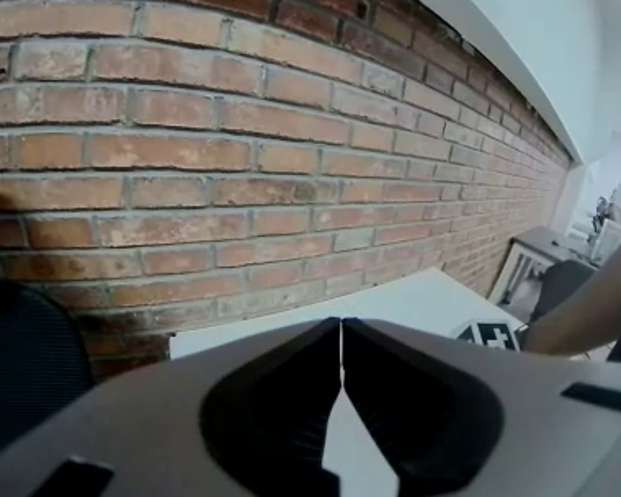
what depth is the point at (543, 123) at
about 35.1 inches
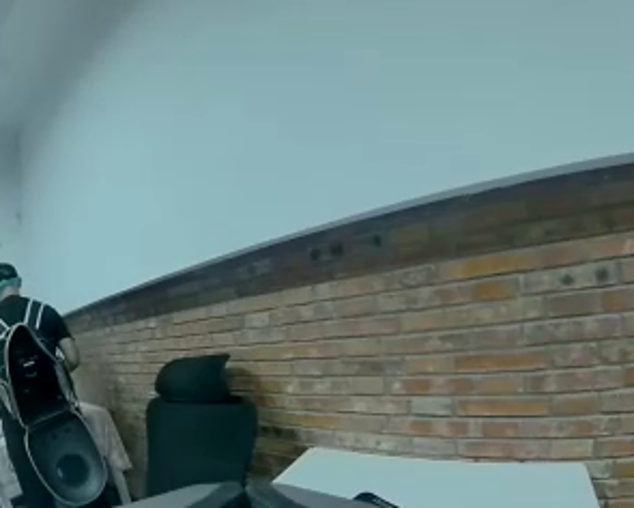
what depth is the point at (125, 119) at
about 50.0 inches
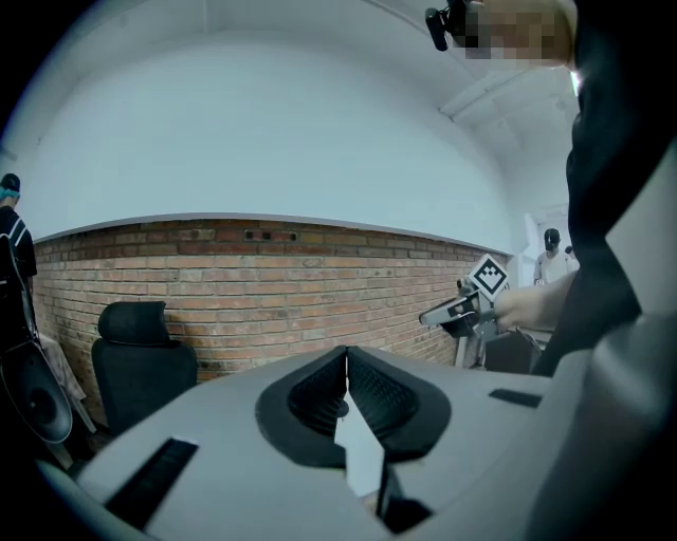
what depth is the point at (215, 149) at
about 17.3 inches
